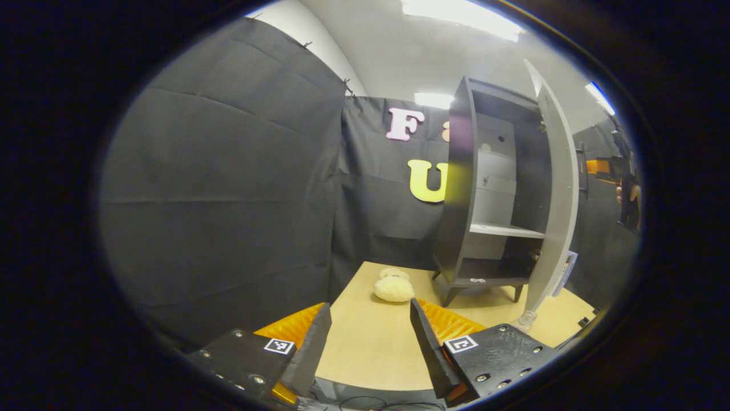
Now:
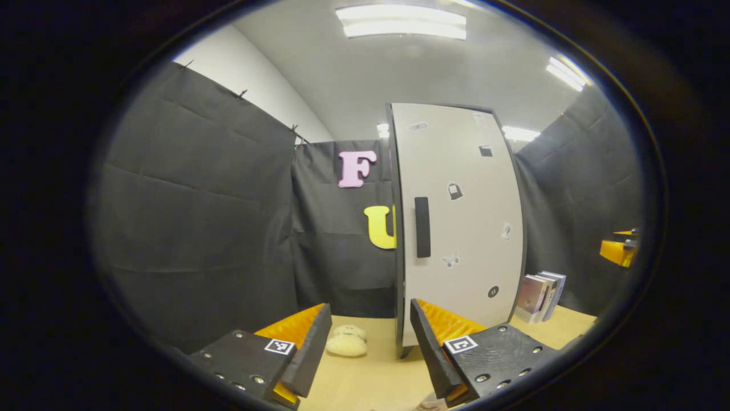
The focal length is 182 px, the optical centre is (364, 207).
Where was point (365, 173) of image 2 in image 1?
[412, 130]
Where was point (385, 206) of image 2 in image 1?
[428, 161]
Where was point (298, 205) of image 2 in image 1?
[346, 148]
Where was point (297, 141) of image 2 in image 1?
[347, 93]
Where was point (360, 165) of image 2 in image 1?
[408, 122]
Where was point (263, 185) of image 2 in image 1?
[317, 125]
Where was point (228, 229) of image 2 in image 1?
[281, 159]
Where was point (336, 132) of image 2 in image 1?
[373, 91]
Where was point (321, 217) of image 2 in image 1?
[368, 162]
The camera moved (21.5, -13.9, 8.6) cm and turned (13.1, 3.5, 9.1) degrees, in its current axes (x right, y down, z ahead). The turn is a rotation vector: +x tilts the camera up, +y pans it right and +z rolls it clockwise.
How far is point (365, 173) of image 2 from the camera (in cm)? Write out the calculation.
Same point in image 1: (412, 130)
Lens distortion: too large to triangulate
Depth ≈ 146.8 cm
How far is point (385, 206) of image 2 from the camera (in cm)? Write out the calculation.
Same point in image 1: (428, 161)
Lens distortion: too large to triangulate
Depth ≈ 133.3 cm
